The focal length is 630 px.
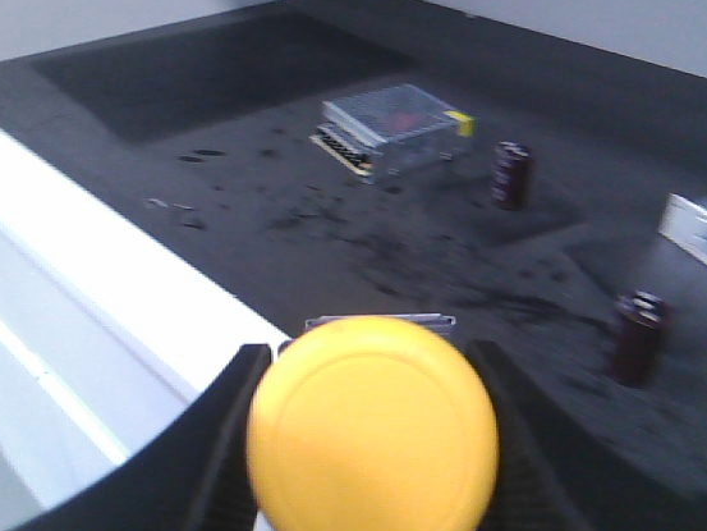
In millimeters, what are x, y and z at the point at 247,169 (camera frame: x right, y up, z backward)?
(-97, 88, -576)

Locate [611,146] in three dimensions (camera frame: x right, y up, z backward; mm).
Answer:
(270, 125, -654)

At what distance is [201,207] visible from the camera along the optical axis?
1.710ft

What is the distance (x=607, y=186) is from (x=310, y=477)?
1.846 ft

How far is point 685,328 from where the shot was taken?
0.437 meters

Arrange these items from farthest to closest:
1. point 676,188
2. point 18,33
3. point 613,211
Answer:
point 18,33, point 676,188, point 613,211

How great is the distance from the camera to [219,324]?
0.384 m

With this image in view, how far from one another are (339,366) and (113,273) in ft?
1.178

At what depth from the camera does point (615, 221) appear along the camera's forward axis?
0.538 metres

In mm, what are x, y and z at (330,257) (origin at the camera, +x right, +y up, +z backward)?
(-17, 6, -478)

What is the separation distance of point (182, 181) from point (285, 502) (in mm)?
495

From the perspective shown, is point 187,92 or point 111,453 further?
point 187,92

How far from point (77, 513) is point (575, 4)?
0.990 m

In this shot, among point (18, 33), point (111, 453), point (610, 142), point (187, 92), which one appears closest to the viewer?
point (111, 453)

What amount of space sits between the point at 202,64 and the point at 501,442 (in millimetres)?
765

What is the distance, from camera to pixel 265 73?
764 mm

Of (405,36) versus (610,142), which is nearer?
(610,142)

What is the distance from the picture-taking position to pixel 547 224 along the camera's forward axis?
1.740 ft

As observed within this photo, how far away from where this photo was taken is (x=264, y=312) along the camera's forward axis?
42.7 cm

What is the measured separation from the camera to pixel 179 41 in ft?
2.740

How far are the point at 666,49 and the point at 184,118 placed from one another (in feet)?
2.125

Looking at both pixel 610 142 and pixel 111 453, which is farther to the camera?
pixel 610 142

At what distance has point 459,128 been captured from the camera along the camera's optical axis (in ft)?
1.946
